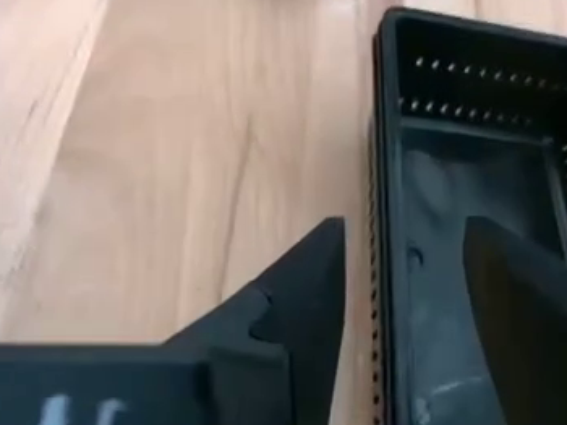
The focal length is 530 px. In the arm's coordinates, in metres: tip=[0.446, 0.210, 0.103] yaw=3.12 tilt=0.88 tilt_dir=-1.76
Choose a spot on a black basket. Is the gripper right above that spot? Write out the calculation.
Black basket: at (522, 141)
Where the gripper would land: (328, 323)
Gap right in the picture ~ 0.087 m
Gap up in the picture ~ 0.083 m
Picture right, in the arm's axes = (cos(yaw), sin(yaw)) = (cos(3.12), sin(3.12)) = (-1.000, 0.022)
Picture up, in the arm's axes = (-sin(yaw), cos(yaw)) = (-0.022, -1.000)
Move = gap right * picture right + gap up * picture up = 0.087 * (-1.000, 0.022) + 0.083 * (-0.022, -1.000) = (-0.089, -0.081) m
New position = tip + move = (0.446, 0.210) + (-0.089, -0.081) = (0.357, 0.129) m
Distance to move = sqrt((-0.089)**2 + (-0.081)**2) = 0.120 m
Lined up (within 0.02 m)? 0.120 >= 0.02, so no
